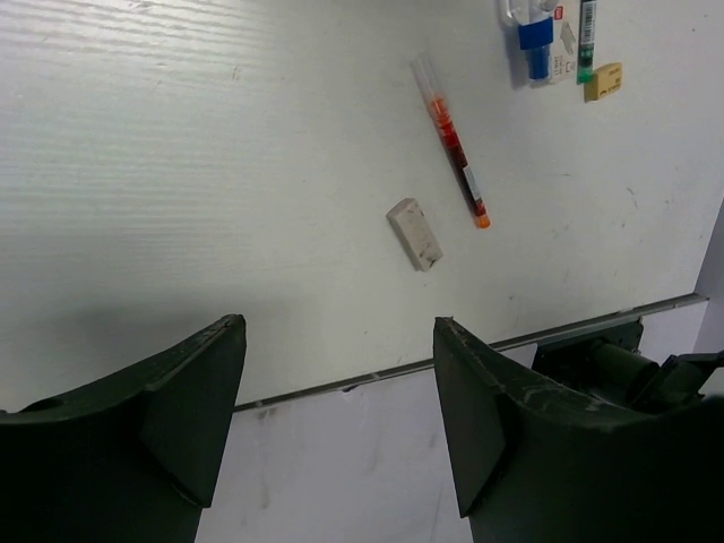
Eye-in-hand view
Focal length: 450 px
The gripper needs to line up with the small beige eraser near (x=405, y=217); what side-to-side move does that take? (in inches) Reply in plain English. 1.6 inches right or so.
Along the gripper's pointing direction, would the green pen lie beyond a 6 inches advance? yes
Please estimate how far the small beige eraser near (x=405, y=217) lies ahead of the gripper tips along its pointing axis. (in inches) Reply in plain English. The small beige eraser near (x=405, y=217) is 5.6 inches ahead.
